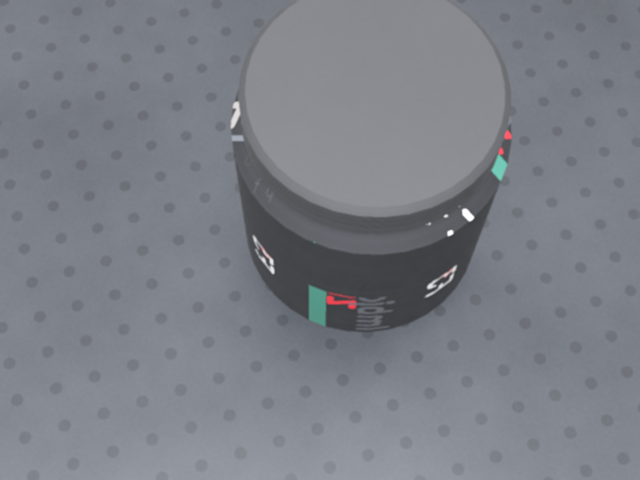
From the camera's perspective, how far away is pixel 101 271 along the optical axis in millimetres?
362

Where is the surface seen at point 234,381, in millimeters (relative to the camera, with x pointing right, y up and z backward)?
(-29, -47, -348)

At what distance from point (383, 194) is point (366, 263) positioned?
0.094 feet

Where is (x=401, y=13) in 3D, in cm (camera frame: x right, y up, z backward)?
(2.3, 6.3, -29.0)

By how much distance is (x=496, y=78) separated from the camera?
28.2cm

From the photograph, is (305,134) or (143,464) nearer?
(305,134)

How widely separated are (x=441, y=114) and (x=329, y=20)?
0.138ft

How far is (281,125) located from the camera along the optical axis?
0.28m

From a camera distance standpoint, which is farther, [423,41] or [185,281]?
[185,281]

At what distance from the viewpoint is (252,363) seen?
35.0cm

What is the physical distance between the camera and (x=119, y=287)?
360 mm

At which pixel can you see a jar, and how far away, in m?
(369,155), 0.273 m

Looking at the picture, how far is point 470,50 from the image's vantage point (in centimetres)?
28.5

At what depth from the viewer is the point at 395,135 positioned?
0.28 meters

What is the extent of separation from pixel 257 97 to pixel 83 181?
0.12 metres

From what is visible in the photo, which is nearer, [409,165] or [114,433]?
[409,165]

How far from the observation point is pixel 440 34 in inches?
11.30

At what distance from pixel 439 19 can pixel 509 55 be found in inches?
4.55
